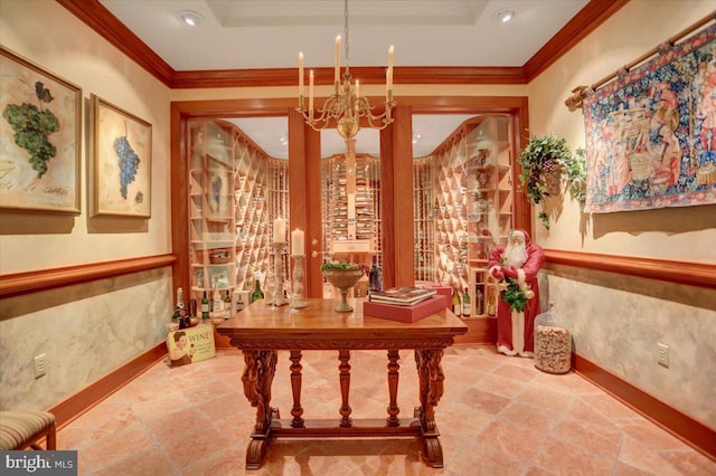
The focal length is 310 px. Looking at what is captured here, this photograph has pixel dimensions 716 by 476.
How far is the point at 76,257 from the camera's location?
2.02m

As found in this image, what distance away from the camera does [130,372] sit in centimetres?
242

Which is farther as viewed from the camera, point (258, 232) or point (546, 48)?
point (258, 232)

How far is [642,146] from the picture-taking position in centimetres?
185

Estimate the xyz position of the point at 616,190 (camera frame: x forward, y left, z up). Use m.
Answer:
(2.04, -1.70, 0.31)

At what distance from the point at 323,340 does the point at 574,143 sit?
2.49 metres

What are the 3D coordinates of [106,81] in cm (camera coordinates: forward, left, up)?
(228, 184, 115)

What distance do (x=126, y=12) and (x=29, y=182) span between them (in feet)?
4.65

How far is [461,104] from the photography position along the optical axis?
3.05 metres

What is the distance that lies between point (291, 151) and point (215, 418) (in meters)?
2.31

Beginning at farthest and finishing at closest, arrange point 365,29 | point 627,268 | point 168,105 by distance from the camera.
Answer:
1. point 168,105
2. point 365,29
3. point 627,268

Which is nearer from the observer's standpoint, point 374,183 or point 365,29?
point 365,29

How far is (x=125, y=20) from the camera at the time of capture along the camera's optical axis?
230 cm

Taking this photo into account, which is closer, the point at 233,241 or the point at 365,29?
the point at 365,29

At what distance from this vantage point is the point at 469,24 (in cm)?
239

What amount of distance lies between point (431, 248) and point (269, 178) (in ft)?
6.31

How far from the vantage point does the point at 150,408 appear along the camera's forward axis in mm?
2031

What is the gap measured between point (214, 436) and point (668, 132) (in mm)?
3027

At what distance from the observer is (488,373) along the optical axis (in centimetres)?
247

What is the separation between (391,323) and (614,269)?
5.51 ft

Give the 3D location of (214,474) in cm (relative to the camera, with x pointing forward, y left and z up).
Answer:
(147, 68, -112)

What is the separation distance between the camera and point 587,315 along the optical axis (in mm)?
2336

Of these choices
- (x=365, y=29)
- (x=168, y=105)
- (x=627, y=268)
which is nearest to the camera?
(x=627, y=268)
